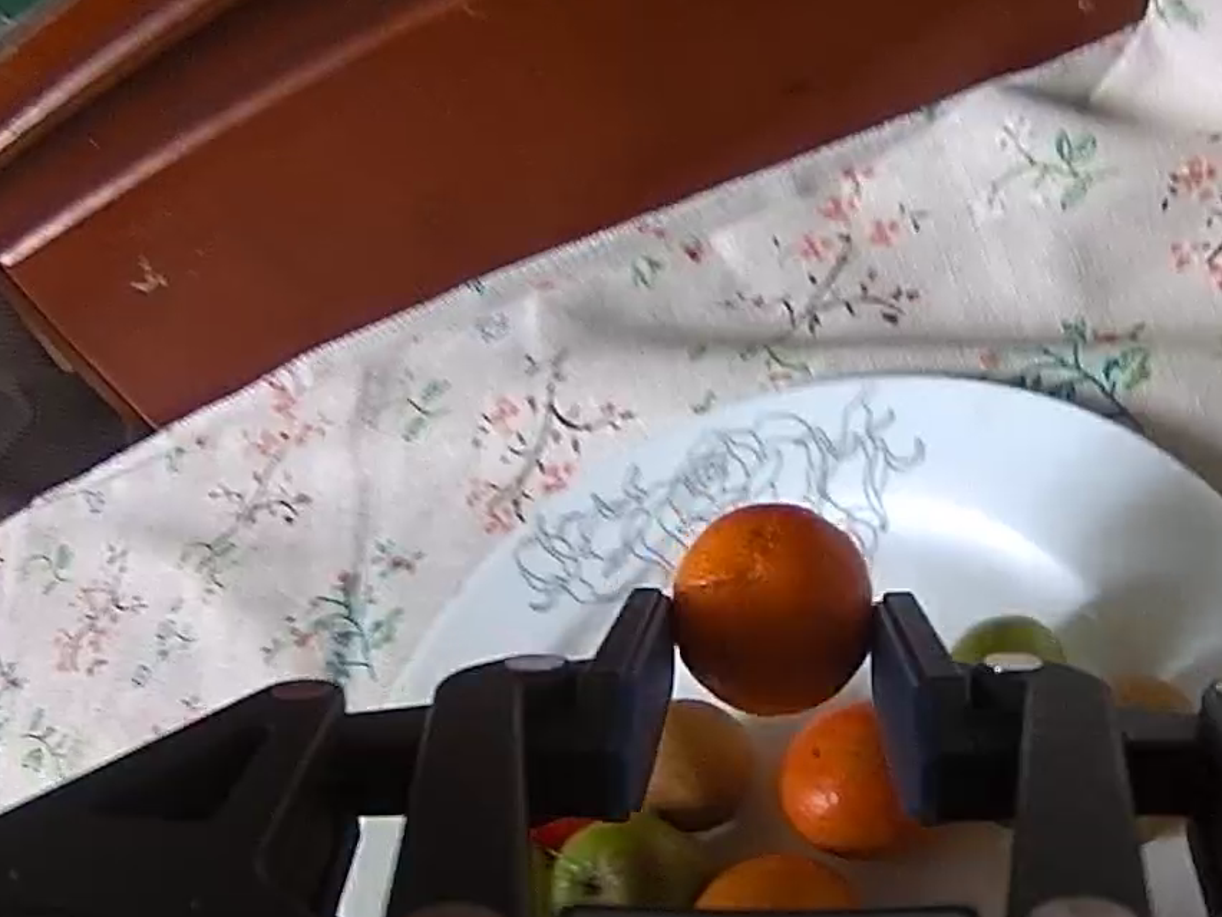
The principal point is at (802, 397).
Q: In inches, what is the displacement from the camera's optical center to the tangerine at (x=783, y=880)? Use the axes x right, y down, z forward.
A: 0.1, 3.2, 6.2
